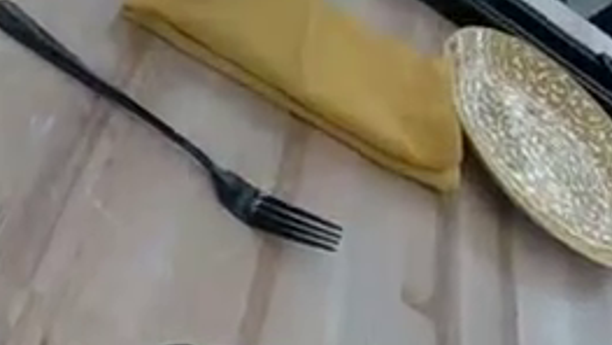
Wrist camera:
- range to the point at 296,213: 40.1 cm
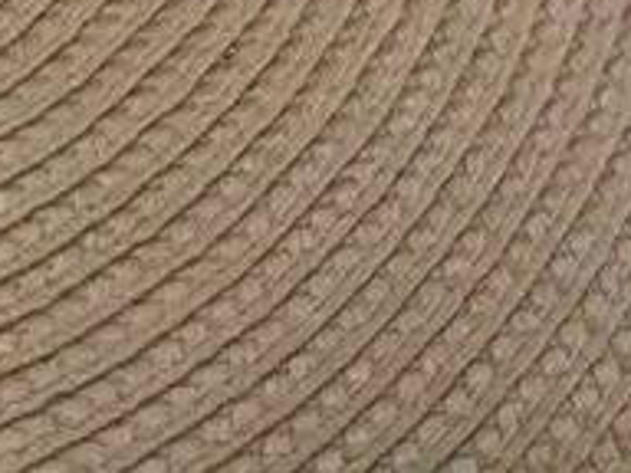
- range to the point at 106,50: 13.4 cm
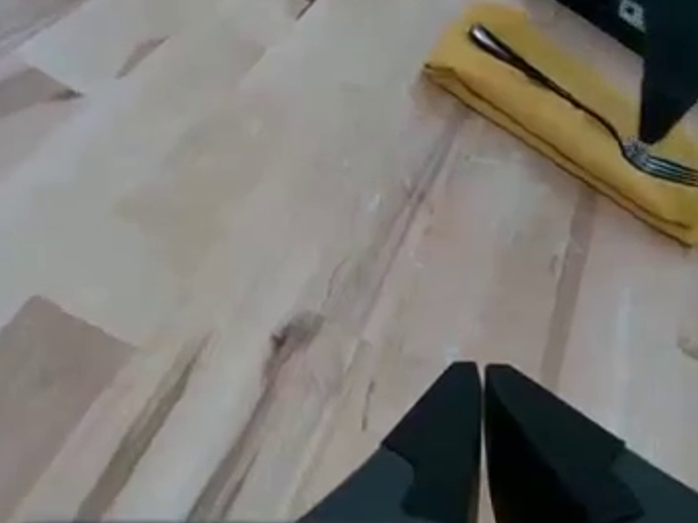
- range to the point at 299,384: 28.3 cm
